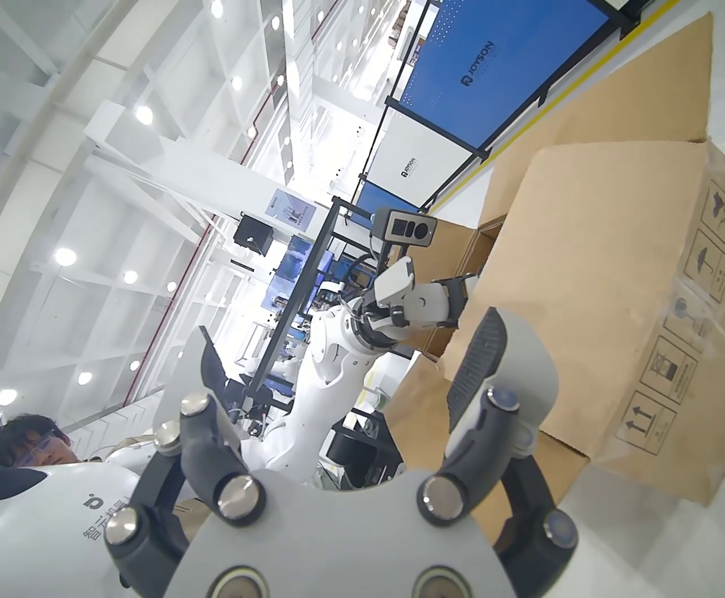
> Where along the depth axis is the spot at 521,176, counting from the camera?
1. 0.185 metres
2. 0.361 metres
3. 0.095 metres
2. 0.361 metres
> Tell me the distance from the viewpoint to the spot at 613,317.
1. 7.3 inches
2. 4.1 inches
1. 7.3 inches
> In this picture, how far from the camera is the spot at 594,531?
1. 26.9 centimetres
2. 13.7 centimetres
1. 26.9 centimetres
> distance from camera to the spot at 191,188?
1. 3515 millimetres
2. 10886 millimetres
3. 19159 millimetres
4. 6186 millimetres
1. 3515 millimetres
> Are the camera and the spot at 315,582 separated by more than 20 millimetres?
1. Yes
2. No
1. Yes
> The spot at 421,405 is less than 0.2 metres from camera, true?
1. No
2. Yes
1. No
